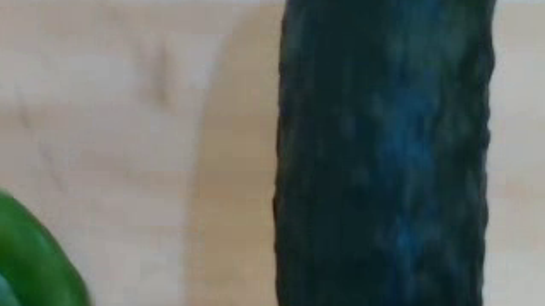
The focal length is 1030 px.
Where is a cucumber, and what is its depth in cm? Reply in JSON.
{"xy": [380, 214], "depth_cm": 14.0}
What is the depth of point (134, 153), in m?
0.367
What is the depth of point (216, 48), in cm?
37.5
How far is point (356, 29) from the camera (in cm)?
13.7
